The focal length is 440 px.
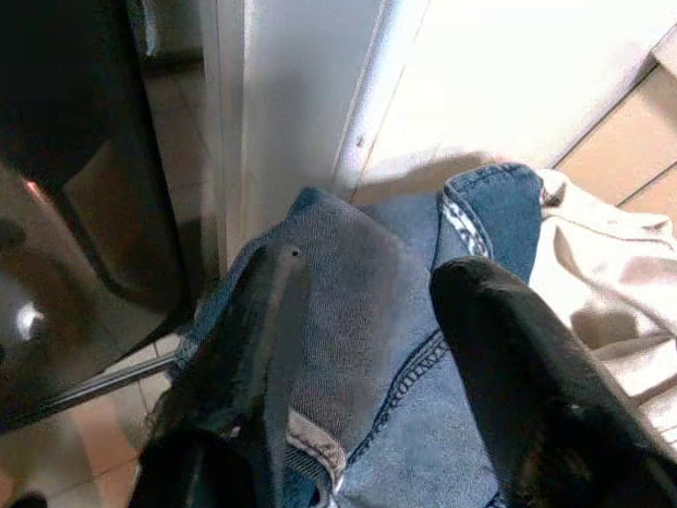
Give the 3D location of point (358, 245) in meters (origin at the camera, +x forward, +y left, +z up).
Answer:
(0.167, -0.007, 0.003)

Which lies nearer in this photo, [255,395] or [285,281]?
[255,395]

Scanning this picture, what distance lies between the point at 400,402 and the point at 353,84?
13.4 centimetres

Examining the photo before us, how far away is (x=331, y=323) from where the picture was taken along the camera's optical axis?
0.146m

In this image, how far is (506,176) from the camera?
223mm

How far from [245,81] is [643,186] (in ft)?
0.921

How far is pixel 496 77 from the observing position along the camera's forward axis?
20.1 centimetres

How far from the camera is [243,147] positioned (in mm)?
373

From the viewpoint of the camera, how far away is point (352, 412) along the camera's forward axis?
138 mm

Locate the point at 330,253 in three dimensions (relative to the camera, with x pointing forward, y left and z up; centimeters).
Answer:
(15.9, 0.3, 0.0)

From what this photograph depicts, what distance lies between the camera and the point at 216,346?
0.219ft

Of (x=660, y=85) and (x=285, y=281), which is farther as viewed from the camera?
(x=660, y=85)

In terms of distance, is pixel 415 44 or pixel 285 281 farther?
pixel 415 44

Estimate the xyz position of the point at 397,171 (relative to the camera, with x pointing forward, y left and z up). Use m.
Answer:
(0.239, -0.032, 0.045)

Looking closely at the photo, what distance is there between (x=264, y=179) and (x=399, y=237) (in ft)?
0.651

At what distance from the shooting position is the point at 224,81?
305 mm

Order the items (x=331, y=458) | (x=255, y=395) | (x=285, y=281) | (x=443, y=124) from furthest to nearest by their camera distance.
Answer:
(x=443, y=124) > (x=331, y=458) > (x=285, y=281) > (x=255, y=395)

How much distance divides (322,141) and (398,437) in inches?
6.05

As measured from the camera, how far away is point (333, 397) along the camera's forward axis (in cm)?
13.5

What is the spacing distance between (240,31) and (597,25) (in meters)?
0.200

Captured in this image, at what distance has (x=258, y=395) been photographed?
61mm

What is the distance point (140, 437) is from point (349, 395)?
714mm

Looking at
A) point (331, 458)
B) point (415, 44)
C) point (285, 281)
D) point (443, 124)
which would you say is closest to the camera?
point (285, 281)
